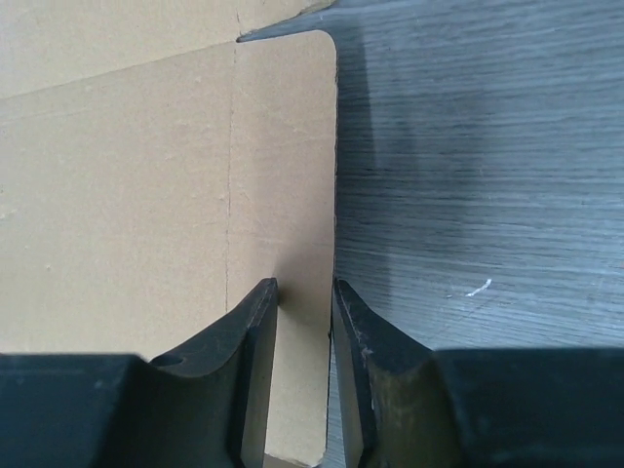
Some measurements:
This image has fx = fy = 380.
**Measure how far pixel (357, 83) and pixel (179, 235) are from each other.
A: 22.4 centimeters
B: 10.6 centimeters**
B

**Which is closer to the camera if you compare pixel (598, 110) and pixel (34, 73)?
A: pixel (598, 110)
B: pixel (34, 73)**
A

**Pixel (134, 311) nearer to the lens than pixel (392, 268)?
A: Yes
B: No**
B

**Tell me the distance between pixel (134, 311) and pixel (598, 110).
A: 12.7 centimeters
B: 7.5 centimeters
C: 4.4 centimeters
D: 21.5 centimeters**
D

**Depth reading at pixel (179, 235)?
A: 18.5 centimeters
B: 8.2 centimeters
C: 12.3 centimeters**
A

